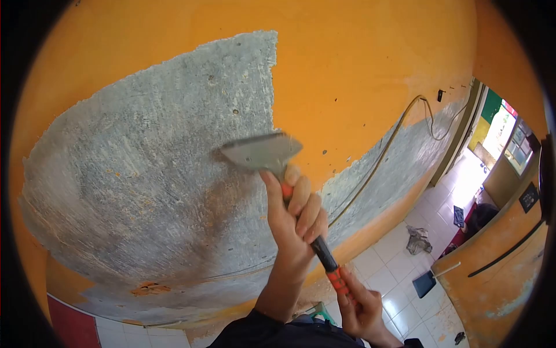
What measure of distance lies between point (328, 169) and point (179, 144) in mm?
278

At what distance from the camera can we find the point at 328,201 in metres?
0.46

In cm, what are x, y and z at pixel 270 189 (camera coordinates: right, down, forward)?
(-1.2, 1.2, 21.1)

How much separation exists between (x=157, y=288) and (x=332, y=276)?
1.690 ft

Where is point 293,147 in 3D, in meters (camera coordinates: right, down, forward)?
(0.017, -0.043, 0.236)

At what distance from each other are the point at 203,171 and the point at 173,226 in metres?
0.13

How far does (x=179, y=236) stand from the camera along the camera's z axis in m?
0.29

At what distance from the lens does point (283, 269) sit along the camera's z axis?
239mm

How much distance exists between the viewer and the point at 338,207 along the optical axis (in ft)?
1.71

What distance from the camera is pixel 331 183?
40.3cm

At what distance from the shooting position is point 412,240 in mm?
1688

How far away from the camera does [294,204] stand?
0.685ft

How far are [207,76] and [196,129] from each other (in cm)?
6.2

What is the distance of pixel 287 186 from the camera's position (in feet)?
0.71

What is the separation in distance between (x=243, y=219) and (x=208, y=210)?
0.277 feet

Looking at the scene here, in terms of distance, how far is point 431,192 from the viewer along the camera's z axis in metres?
2.10

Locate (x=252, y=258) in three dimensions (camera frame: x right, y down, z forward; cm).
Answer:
(-8.7, 23.5, 49.4)

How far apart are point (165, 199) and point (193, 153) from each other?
0.290ft
